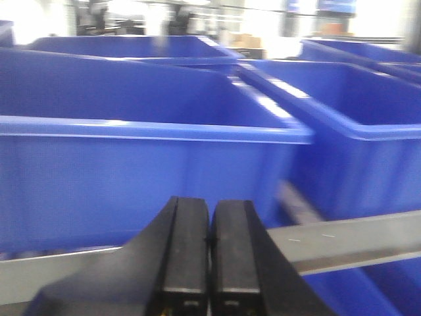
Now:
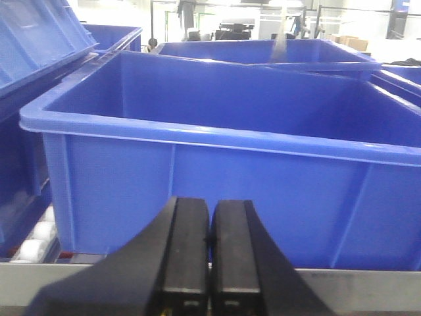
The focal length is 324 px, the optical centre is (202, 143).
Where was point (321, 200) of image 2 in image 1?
[163, 176]
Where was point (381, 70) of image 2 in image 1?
[240, 63]
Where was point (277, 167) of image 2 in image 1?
[117, 150]
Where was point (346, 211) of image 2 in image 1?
[187, 184]
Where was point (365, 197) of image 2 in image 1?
[200, 170]
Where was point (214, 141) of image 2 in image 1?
[47, 129]
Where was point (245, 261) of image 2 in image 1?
on the gripper
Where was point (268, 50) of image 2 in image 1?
[152, 45]
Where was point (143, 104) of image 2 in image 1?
[11, 101]
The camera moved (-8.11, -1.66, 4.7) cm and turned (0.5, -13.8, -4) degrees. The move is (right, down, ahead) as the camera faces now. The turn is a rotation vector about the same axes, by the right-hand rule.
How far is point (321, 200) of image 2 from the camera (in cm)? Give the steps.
Same point in image 1: (163, 176)
Lens distortion: small
Corrected for the turn = (163, 176) rotated by (-0.5, 13.8, 4) degrees = (239, 179)
Shift in x = 239 - 321 = -82 px
Pixels from centre = 239 - 202 = 37 px
Depth = (focal length * move right - pixels from centre * move ahead) / shift = (324 * (-8.11) - 37 * 4.7) / (-82) = (-2627.64 - 173.9) / (-82) = -2801.54 / (-82) = 34.2 cm
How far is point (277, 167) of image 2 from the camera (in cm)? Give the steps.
Same point in image 1: (117, 150)
Lens distortion: small
Corrected for the turn = (117, 150) rotated by (-0.5, 13.8, 4) degrees = (196, 149)
Shift in x = 196 - 277 = -81 px
Pixels from centre = 196 - 202 = -6 px
Depth = (focal length * move right - pixels from centre * move ahead) / shift = (324 * (-8.11) - (-6) * 4.7) / (-81) = (-2627.64 - (-28.2)) / (-81) = -2599.44 / (-81) = 32.1 cm
